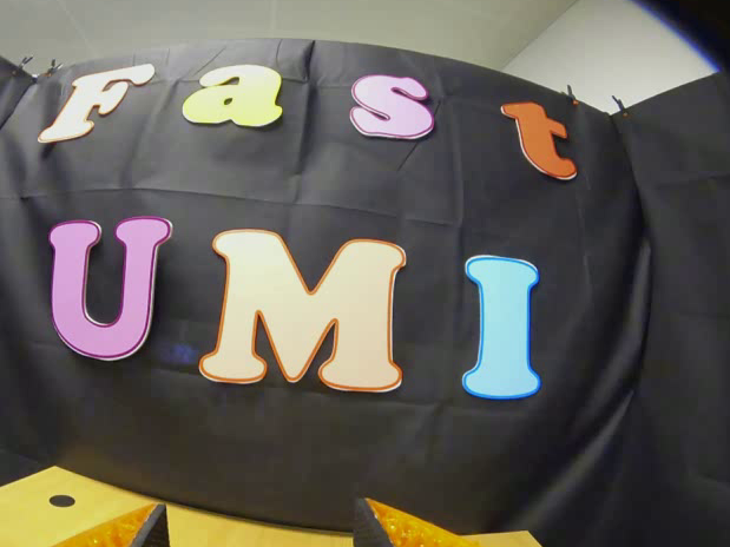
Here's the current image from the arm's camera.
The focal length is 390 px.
[INFO] depth at the spot at (263,57): 33.3 in
[INFO] the spot at (393,505) observed depth: 23.8 in
[INFO] depth of the spot at (508,285): 29.3 in
[INFO] which farther the spot at (175,454) or the spot at (274,175): The spot at (274,175)
[INFO] measured depth of the spot at (477,185): 31.8 in
[INFO] distance between the spot at (263,57) and the spot at (393,505): 48.6 in
[INFO] measured depth of the spot at (176,79): 30.9 in
